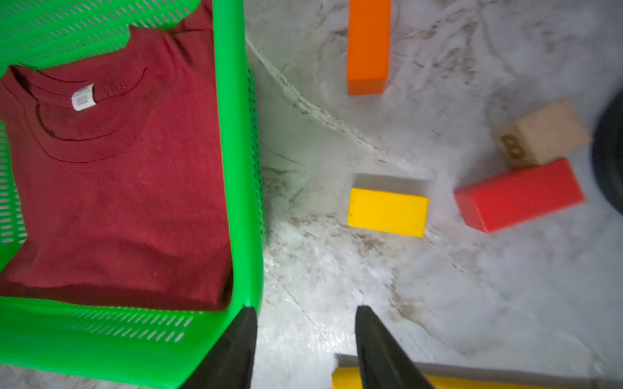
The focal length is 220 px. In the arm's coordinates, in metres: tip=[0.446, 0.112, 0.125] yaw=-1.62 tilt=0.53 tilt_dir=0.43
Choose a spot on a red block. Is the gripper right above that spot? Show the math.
Red block: at (526, 193)
Where the gripper would land: (338, 253)
Offset right in the image ≈ 0.124 m
Offset up in the image ≈ 0.051 m
Image right, in the arm's axes = (cos(yaw), sin(yaw)) = (cos(-1.62), sin(-1.62)) = (-0.049, -0.999)
Image up, in the arm's axes = (-sin(yaw), cos(yaw)) = (0.999, -0.049)
Move = offset right · image right + offset up · image up = 0.124 · (-0.049, -0.999) + 0.051 · (0.999, -0.049) = (0.045, -0.126) m
New position = tip + move = (0.446, 0.112) + (0.045, -0.126) = (0.491, -0.014) m
Distance to move = √(0.045² + (-0.126)²) = 0.134 m
Lined up (within 0.02 m)? 0.134 ≥ 0.02, so no
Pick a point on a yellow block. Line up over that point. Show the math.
Yellow block: at (381, 211)
Where the gripper would land: (338, 253)
Offset right in the image ≈ 0.035 m
Offset up in the image ≈ 0.037 m
Image right, in the arm's axes = (cos(yaw), sin(yaw)) = (cos(-1.62), sin(-1.62)) = (-0.049, -0.999)
Image up, in the arm's axes = (-sin(yaw), cos(yaw)) = (0.999, -0.049)
Move = offset right · image right + offset up · image up = 0.035 · (-0.049, -0.999) + 0.037 · (0.999, -0.049) = (0.035, -0.037) m
New position = tip + move = (0.446, 0.112) + (0.035, -0.037) = (0.481, 0.075) m
Distance to move = √(0.035² + (-0.037)²) = 0.051 m
Lined up to begin with (within 0.02 m)? 0.051 ≥ 0.02, so no
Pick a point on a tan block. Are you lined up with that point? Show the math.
Tan block: at (546, 134)
Where the gripper would land: (338, 253)
Offset right in the image ≈ 0.132 m
Offset up in the image ≈ 0.086 m
Image right, in the arm's axes = (cos(yaw), sin(yaw)) = (cos(-1.62), sin(-1.62)) = (-0.049, -0.999)
Image up, in the arm's axes = (-sin(yaw), cos(yaw)) = (0.999, -0.049)
Move = offset right · image right + offset up · image up = 0.132 · (-0.049, -0.999) + 0.086 · (0.999, -0.049) = (0.079, -0.136) m
New position = tip + move = (0.446, 0.112) + (0.079, -0.136) = (0.525, -0.024) m
Distance to move = √(0.079² + (-0.136)²) = 0.157 m
Lined up (within 0.02 m)? 0.157 ≥ 0.02, so no
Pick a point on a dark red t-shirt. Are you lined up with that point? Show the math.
Dark red t-shirt: at (117, 168)
Where the gripper would land: (338, 253)
Offset right in the image ≈ -0.200 m
Offset up in the image ≈ 0.070 m
Image right, in the arm's axes = (cos(yaw), sin(yaw)) = (cos(-1.62), sin(-1.62)) = (-0.049, -0.999)
Image up, in the arm's axes = (-sin(yaw), cos(yaw)) = (0.999, -0.049)
Move = offset right · image right + offset up · image up = -0.200 · (-0.049, -0.999) + 0.070 · (0.999, -0.049) = (0.080, 0.196) m
New position = tip + move = (0.446, 0.112) + (0.080, 0.196) = (0.526, 0.308) m
Distance to move = √(0.080² + 0.196²) = 0.212 m
Lined up (within 0.02 m)? 0.212 ≥ 0.02, so no
